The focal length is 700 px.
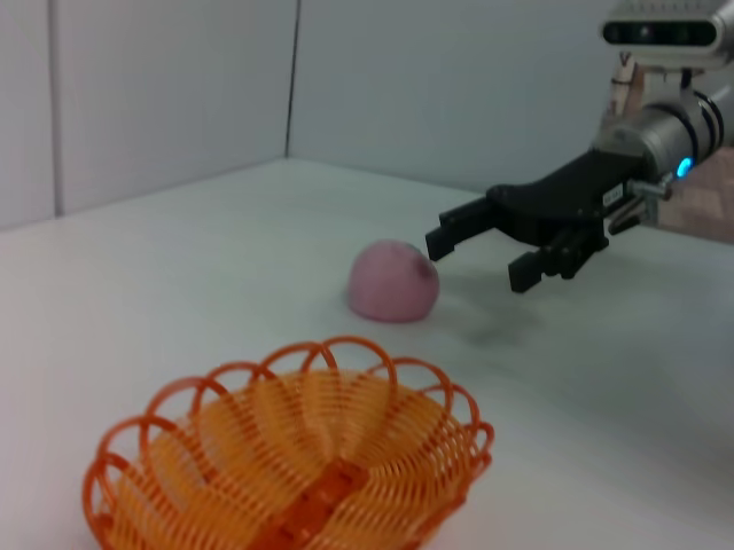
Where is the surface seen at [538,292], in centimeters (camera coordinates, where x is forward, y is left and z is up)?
(52.8, -13.5, -1.1)

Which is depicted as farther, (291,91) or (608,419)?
(291,91)

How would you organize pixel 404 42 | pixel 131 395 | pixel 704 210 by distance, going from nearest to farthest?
pixel 131 395 → pixel 404 42 → pixel 704 210

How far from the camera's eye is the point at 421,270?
440mm

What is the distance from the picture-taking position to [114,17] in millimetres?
563

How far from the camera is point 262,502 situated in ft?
0.866

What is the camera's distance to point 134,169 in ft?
2.062

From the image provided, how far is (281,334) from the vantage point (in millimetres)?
417

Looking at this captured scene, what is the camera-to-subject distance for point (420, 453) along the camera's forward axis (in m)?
0.291

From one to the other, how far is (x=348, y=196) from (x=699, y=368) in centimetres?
39.6

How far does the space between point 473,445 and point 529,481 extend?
4.8cm

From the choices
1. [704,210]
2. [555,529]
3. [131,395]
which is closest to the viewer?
[555,529]

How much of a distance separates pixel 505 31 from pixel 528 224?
1.347ft

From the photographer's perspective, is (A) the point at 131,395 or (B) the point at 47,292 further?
(B) the point at 47,292

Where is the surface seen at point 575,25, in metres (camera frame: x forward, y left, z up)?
(0.731, -0.224, 0.262)

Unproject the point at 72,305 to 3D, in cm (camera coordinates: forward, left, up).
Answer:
(42.4, 17.2, -1.6)

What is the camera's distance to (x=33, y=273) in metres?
0.462

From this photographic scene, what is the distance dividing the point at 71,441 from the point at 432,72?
0.612m

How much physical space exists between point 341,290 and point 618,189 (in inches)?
7.55

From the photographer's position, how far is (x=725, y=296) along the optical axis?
1.846ft

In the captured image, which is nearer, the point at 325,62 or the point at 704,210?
the point at 325,62

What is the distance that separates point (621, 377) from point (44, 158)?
43.7 cm

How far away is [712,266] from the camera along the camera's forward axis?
0.631 metres
